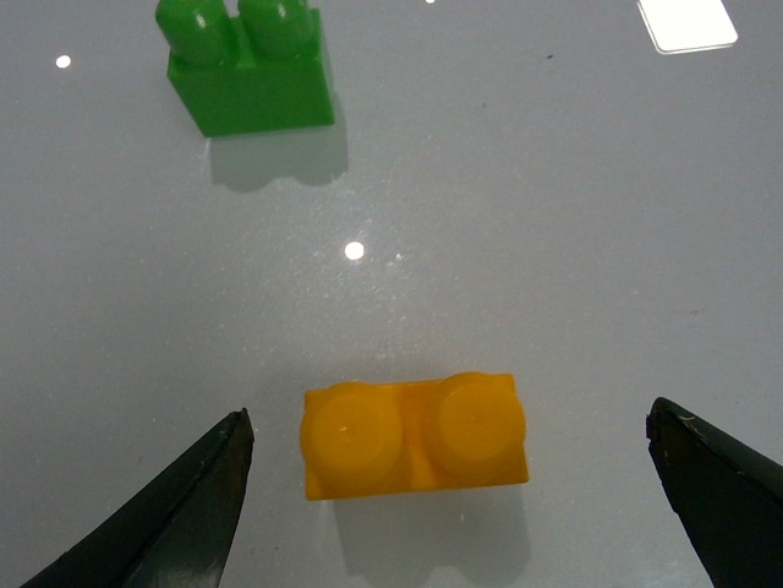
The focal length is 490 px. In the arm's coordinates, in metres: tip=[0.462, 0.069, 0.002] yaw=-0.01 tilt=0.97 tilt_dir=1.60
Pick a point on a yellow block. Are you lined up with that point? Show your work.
Yellow block: at (416, 436)
Going straight down, the gripper lands at: (426, 433)
Gap right in the image ~ -0.002 m
Gap up in the image ~ 0.001 m
Image right, in the arm's axes = (cos(yaw), sin(yaw)) = (cos(-0.01), sin(-0.01)) = (1.000, -0.010)
Image up, in the arm's axes = (-sin(yaw), cos(yaw)) = (0.010, 1.000)
Move = gap right * image right + gap up * image up = -0.002 * (1.000, -0.010) + 0.001 * (0.010, 1.000) = (-0.002, 0.001) m
Target = tip + move = (0.462, 0.069) + (-0.002, 0.001) = (0.460, 0.070) m
Distance to move = sqrt((-0.002)**2 + 0.001**2) = 0.002 m
Lined up (within 0.02 m)? 0.002 < 0.02, so yes
